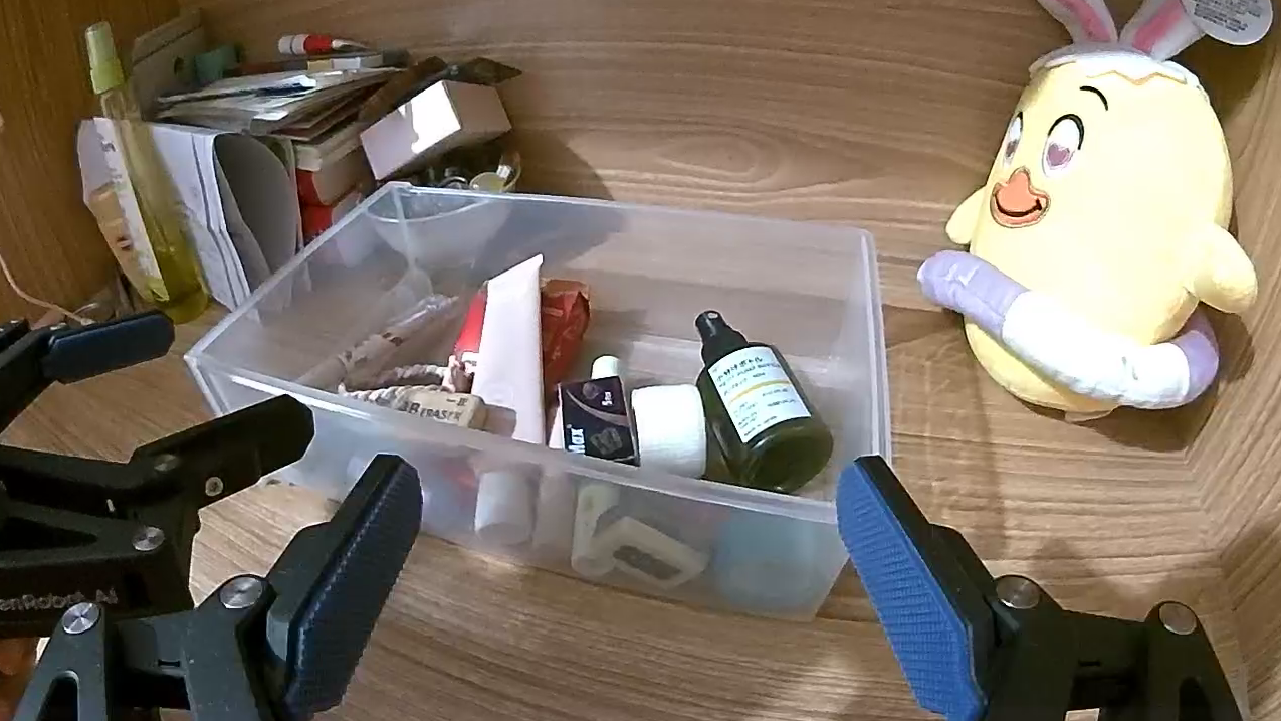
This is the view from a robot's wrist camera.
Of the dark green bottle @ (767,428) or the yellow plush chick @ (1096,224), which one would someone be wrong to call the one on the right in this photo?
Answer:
The dark green bottle.
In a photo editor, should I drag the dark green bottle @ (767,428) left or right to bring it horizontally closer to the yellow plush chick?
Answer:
Right.
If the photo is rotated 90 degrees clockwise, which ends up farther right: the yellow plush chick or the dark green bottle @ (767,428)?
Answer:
The yellow plush chick.
